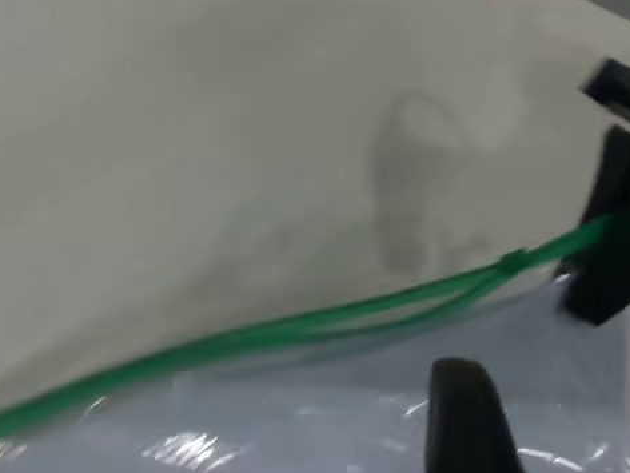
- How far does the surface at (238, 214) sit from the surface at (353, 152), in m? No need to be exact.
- 0.08 m
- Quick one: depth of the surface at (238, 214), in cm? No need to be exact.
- 43 cm
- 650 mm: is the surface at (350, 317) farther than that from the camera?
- nope
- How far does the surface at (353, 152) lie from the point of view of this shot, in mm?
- 457 mm
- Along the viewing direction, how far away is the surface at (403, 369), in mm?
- 414 mm
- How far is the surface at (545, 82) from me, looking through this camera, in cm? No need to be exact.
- 51 cm
